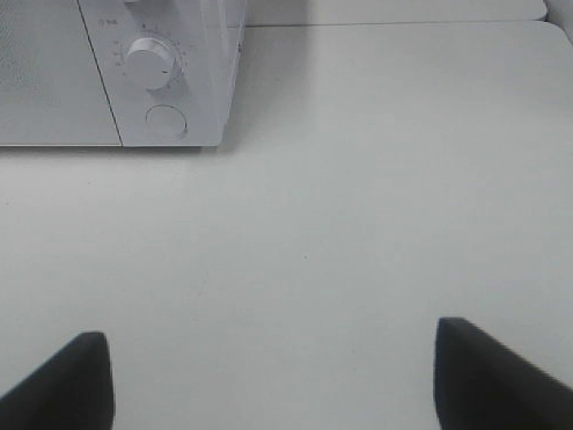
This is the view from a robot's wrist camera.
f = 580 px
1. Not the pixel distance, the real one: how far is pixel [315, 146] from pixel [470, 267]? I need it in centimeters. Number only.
18.1
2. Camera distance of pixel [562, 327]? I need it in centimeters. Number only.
40.9
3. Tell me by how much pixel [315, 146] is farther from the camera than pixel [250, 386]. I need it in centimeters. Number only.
16.0
